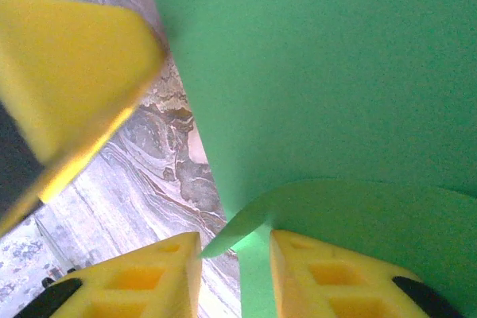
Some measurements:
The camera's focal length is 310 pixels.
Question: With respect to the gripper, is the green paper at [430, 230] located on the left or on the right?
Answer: Right.

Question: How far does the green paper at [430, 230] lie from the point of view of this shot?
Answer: 58 millimeters.

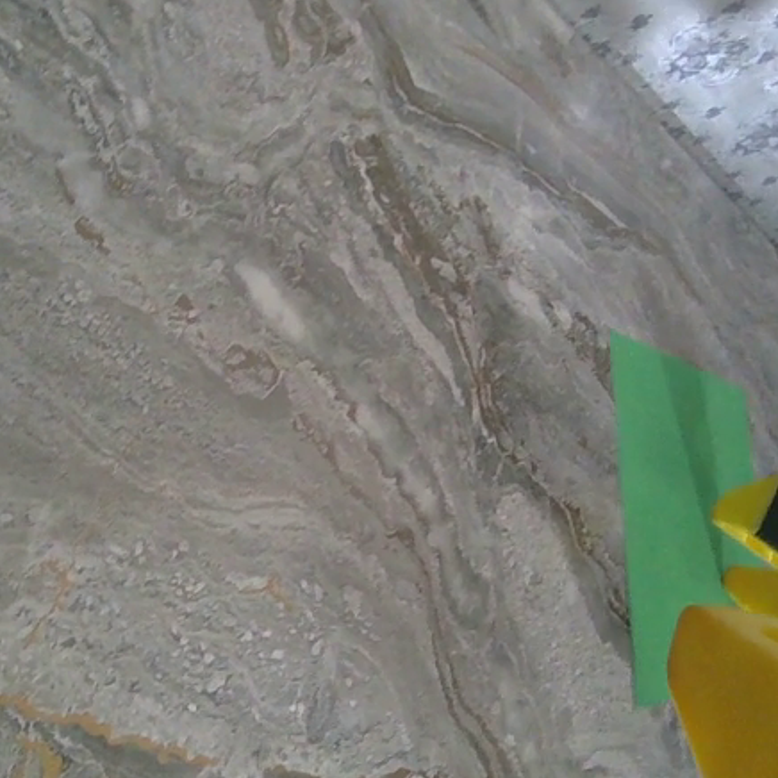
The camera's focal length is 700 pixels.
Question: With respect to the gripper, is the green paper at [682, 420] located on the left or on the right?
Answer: Right.

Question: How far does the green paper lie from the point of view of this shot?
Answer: 427 millimeters.

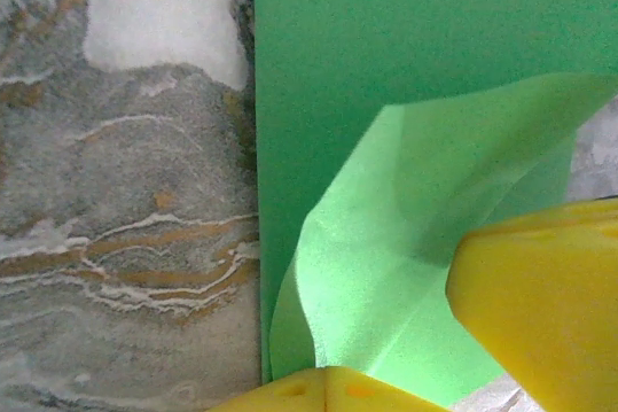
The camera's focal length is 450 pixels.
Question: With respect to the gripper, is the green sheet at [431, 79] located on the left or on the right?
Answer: Right.

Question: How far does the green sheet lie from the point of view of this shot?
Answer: 87 millimeters.

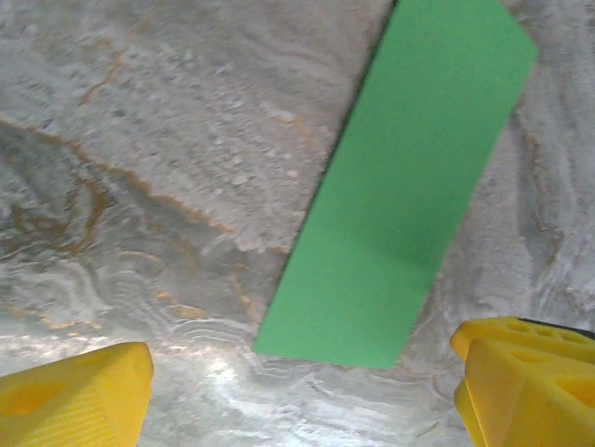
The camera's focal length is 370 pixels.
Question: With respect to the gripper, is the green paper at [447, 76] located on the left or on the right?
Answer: Right.

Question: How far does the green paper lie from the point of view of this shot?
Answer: 179 millimeters.

